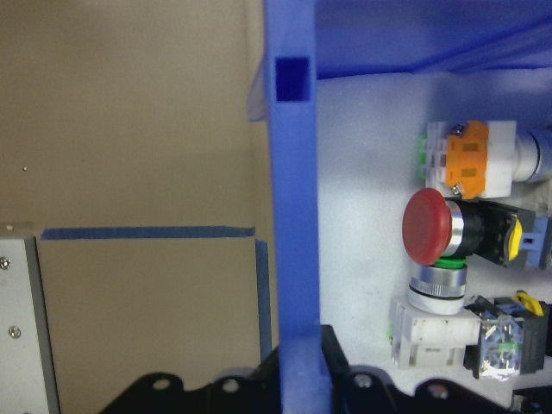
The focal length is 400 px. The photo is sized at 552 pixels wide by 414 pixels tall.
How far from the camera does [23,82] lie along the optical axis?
0.314 meters

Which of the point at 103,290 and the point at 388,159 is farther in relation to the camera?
the point at 103,290

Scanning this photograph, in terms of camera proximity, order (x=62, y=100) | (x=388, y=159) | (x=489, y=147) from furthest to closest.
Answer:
(x=62, y=100) > (x=388, y=159) > (x=489, y=147)

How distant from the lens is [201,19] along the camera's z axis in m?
0.301

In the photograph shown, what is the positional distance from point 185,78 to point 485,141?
0.218 meters

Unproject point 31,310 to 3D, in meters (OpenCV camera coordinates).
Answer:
(-0.211, 0.089, 0.338)

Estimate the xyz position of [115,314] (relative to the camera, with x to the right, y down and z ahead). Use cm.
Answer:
(-14.1, 9.3, 34.2)

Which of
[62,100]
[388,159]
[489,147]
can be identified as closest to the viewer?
[489,147]

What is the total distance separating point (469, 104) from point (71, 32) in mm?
290

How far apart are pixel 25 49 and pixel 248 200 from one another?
21.1 centimetres

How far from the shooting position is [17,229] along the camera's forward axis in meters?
0.334

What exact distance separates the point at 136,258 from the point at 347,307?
18.8 cm

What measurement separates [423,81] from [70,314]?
0.330 m

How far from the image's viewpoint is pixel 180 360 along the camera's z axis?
13.59 inches

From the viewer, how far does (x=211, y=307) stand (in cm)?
33.6

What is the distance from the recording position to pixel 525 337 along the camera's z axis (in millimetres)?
207

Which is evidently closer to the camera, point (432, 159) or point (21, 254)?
point (432, 159)

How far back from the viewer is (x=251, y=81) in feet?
1.005

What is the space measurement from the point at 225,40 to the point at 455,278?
0.758 feet

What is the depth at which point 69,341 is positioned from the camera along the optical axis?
34.8cm

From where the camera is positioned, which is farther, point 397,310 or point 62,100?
point 62,100

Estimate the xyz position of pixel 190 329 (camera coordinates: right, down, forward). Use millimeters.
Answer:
(-76, 106, 341)

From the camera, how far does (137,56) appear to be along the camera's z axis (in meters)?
0.307
